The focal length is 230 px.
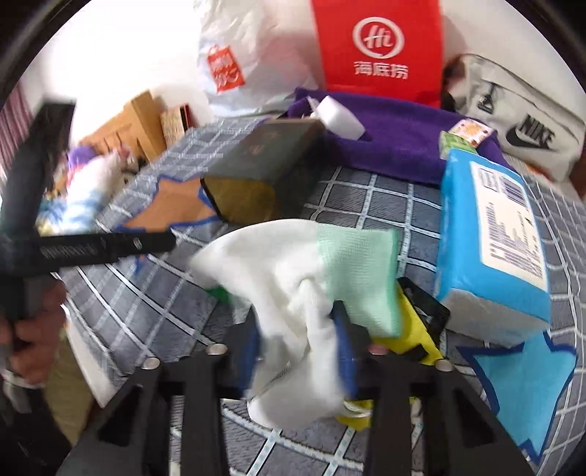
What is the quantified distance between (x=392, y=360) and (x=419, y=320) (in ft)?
0.212

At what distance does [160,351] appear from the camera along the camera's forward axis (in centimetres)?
14.6

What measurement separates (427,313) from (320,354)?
69mm

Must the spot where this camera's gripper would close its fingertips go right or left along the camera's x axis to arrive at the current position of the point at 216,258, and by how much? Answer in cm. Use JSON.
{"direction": "left", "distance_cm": 4.6}

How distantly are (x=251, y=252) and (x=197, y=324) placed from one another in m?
0.088

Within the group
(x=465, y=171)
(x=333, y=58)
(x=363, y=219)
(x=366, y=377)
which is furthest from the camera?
(x=333, y=58)

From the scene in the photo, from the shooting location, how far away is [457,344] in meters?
0.119

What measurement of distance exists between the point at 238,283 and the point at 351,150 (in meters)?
0.191

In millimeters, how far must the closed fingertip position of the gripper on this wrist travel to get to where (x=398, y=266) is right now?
89

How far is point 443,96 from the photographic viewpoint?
28.1cm

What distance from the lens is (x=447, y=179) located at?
0.171m

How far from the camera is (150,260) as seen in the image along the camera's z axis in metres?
0.208

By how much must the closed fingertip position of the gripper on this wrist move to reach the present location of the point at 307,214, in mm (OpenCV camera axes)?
(8, -70, 83)

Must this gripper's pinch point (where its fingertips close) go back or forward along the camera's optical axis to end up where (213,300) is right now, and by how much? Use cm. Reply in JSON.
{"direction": "forward", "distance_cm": 4.1}

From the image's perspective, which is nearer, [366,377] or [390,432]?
[390,432]

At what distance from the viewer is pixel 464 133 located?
25.5 centimetres

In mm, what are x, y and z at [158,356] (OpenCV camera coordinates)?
(-115, 88, 144)

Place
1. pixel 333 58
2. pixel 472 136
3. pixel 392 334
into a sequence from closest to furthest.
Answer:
pixel 392 334 → pixel 472 136 → pixel 333 58

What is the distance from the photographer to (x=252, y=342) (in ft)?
0.277

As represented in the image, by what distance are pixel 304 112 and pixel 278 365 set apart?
1.209 ft

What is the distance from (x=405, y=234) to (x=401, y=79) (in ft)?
1.036

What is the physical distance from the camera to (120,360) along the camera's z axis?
5.57 inches

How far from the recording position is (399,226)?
0.623ft

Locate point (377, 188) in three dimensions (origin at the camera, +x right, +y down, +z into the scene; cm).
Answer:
(8.4, -6.4, 22.2)

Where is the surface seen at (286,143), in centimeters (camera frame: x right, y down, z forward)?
(-1.0, -9.3, 18.4)

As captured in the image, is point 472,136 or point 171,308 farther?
point 472,136

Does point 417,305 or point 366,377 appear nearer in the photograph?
point 366,377
